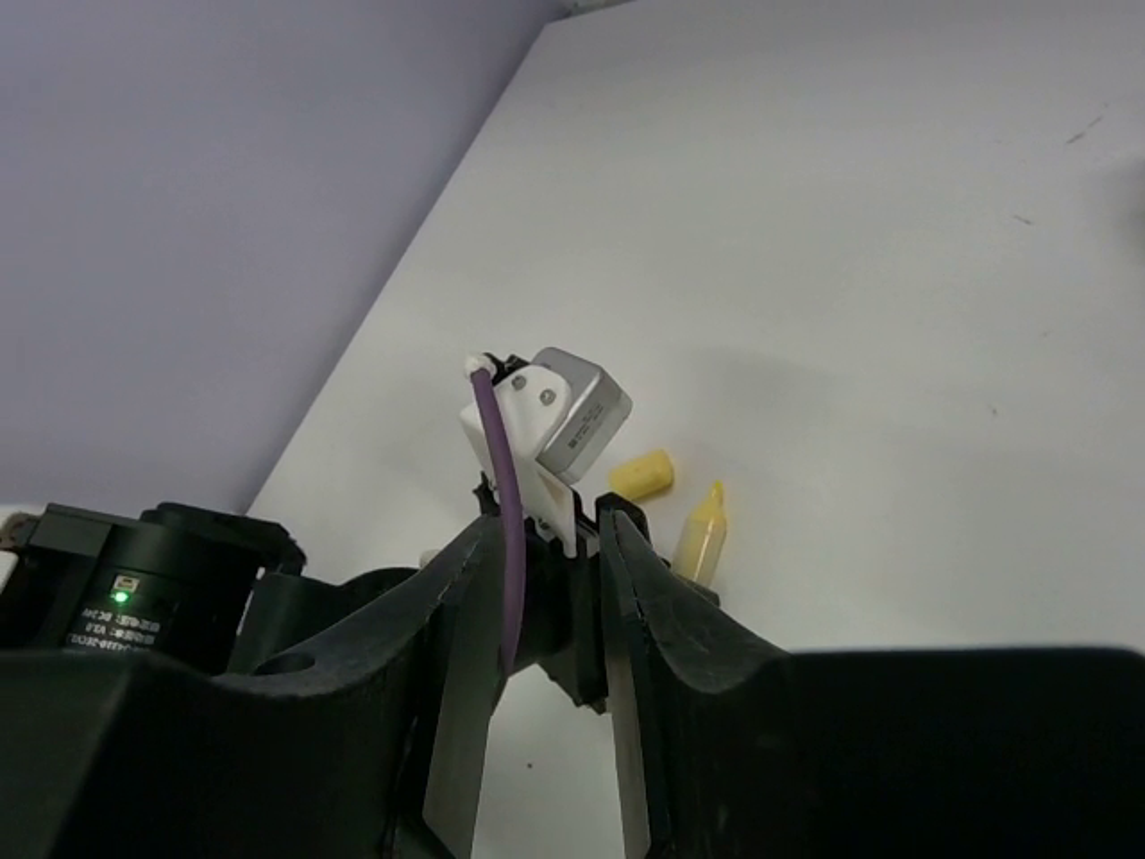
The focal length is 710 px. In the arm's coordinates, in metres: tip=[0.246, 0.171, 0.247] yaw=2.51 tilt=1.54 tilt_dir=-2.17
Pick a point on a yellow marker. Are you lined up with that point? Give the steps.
Yellow marker: pixel (705, 527)
Going straight down, the gripper lands at: (899, 737)
Error right in the image: about -0.066 m
Error up in the image: about 0.116 m
Image right, in the arm's axes = (cos(yaw), sin(yaw)) = (cos(2.51), sin(2.51)) = (-0.807, 0.590)
Image up, in the arm's axes = (-sin(yaw), cos(yaw)) = (-0.590, -0.807)
Move = error right * image right + error up * image up = -0.066 * (-0.807, 0.590) + 0.116 * (-0.590, -0.807) = (-0.015, -0.133) m
New position = tip + move = (0.246, 0.171) + (-0.015, -0.133) = (0.231, 0.038) m
Distance to move = sqrt((-0.015)^2 + (-0.133)^2) = 0.134 m
Lined up (within 0.02 m)? 0.134 >= 0.02, so no
